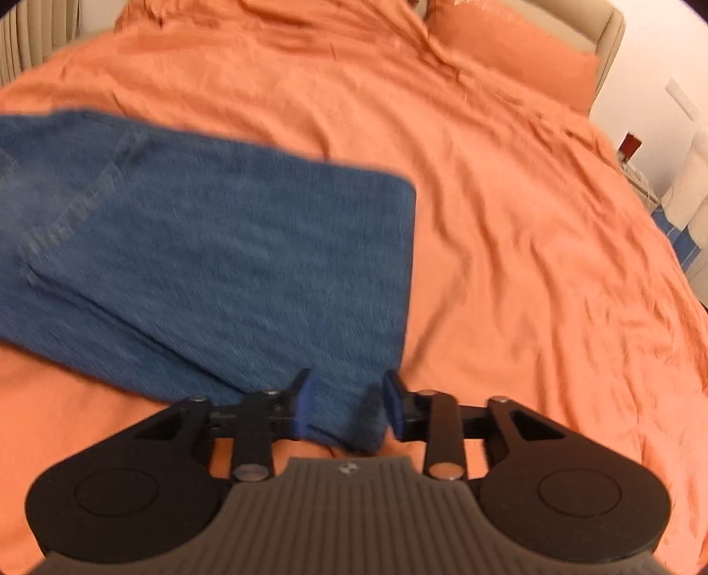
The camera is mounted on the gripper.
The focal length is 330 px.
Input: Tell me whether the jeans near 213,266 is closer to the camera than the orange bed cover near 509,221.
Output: yes
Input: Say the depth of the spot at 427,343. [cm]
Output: The camera is 19.9 cm from the spot at 427,343.
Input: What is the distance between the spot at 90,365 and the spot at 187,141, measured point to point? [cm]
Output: Looks like 22.3 cm.
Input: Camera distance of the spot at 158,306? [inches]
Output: Close to 6.6 in.
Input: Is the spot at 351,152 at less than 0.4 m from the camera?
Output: yes
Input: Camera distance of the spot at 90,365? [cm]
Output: Maybe 13.5 cm.
